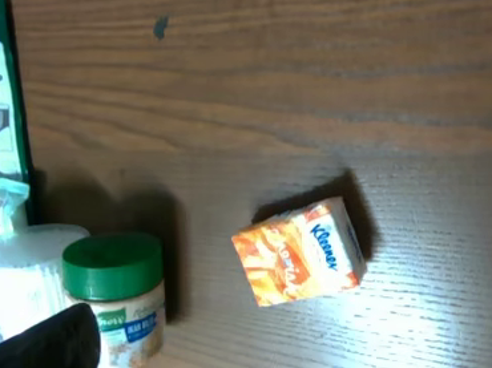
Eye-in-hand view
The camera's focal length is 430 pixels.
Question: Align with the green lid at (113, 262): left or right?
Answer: Left

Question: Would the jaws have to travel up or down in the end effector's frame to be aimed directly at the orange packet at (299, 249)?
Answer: Down

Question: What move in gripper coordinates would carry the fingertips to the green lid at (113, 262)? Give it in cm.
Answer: 12.9 cm left, 9.3 cm down, 16.4 cm forward

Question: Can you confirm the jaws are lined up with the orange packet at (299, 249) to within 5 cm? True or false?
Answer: False

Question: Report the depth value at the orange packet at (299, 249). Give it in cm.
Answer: ~25.5 cm

